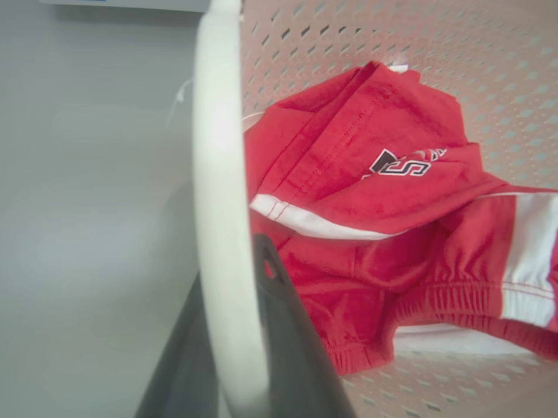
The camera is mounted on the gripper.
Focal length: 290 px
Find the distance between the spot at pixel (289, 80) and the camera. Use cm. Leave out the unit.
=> 20.1
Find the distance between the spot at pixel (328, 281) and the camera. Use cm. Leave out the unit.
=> 18.8
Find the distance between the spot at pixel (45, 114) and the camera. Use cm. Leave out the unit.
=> 18.3
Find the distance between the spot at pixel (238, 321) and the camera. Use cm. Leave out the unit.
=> 6.1
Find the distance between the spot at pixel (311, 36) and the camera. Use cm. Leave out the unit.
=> 16.8
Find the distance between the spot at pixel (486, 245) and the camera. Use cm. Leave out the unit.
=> 15.9
